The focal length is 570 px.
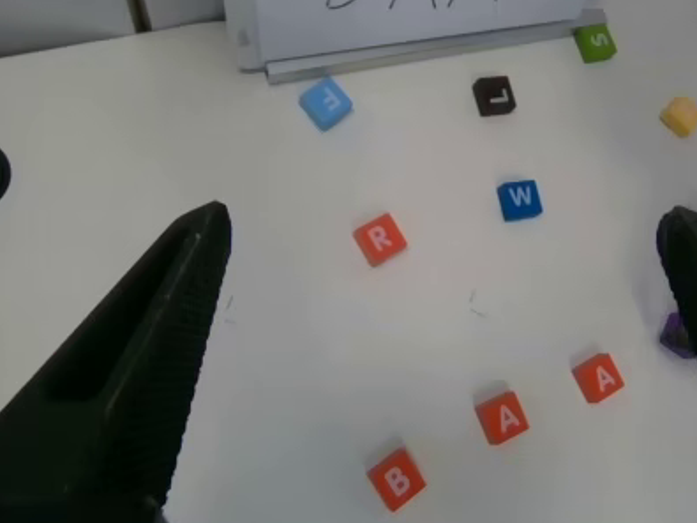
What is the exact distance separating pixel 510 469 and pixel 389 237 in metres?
0.196

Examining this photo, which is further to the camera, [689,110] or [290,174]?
[689,110]

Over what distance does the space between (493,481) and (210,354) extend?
225 mm

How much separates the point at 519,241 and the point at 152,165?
11.54 inches

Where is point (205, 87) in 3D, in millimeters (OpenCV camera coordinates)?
(-109, -134, 445)

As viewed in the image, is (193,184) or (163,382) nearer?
(163,382)

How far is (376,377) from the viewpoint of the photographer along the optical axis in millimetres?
420

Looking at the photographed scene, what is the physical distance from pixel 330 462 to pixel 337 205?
0.613 ft

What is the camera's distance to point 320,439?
403 mm

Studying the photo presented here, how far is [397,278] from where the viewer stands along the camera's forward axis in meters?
0.440

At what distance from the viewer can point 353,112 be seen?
0.464 metres

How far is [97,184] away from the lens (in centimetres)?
41.5

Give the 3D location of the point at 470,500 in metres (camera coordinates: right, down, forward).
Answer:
(0.089, 0.173, 0.412)

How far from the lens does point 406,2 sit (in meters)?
0.440

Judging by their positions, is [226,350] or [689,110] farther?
[689,110]

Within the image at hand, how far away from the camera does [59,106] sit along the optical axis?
1.384 ft

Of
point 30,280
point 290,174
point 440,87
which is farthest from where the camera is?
point 440,87

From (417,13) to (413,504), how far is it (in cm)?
37.4

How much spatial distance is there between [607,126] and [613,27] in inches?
4.42

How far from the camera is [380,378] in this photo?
42.0 centimetres

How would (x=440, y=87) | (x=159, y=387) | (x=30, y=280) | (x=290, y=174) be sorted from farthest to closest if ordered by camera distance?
(x=440, y=87), (x=290, y=174), (x=30, y=280), (x=159, y=387)

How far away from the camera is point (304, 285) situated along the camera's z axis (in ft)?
1.395

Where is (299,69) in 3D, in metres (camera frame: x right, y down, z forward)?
(-0.038, -0.150, 0.447)
